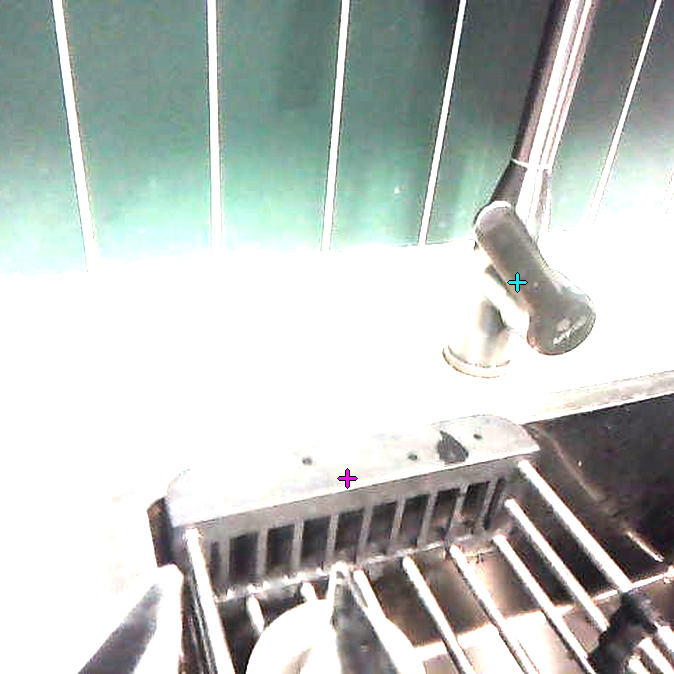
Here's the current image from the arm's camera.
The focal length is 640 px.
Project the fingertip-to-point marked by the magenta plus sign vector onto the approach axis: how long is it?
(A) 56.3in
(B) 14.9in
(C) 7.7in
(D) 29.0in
(C)
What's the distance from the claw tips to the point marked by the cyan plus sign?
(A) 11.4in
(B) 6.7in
(A)
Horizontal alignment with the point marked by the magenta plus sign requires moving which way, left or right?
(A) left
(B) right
(B)
